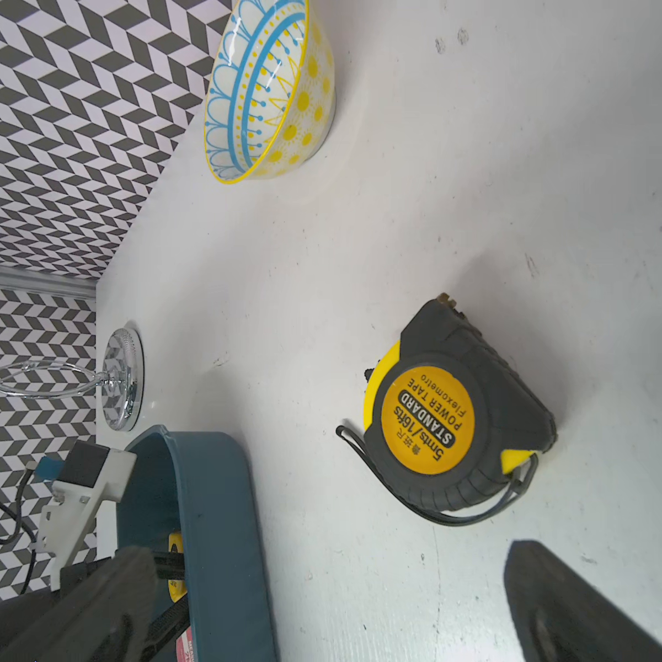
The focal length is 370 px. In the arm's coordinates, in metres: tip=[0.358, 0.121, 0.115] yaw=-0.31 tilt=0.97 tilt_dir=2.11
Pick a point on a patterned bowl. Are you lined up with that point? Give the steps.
Patterned bowl: at (268, 104)
Where the gripper would land, going straight down: (441, 501)
Gap right in the image ≈ -0.135 m
Gap up in the image ≈ 0.241 m
Image right, in the arm's axes = (cos(yaw), sin(yaw)) = (cos(-0.31), sin(-0.31)) = (0.952, -0.305)
Image up, in the arm's axes = (-sin(yaw), cos(yaw)) = (0.305, 0.952)
Move = gap right * image right + gap up * image up = -0.135 * (0.952, -0.305) + 0.241 * (0.305, 0.952) = (-0.055, 0.271) m
Goal = tip + move = (0.358, 0.121) + (-0.055, 0.271) = (0.303, 0.392) m
Length of the move = sqrt((-0.055)^2 + 0.271^2) = 0.277 m
Lined up (within 0.02 m)? 0.277 >= 0.02, so no
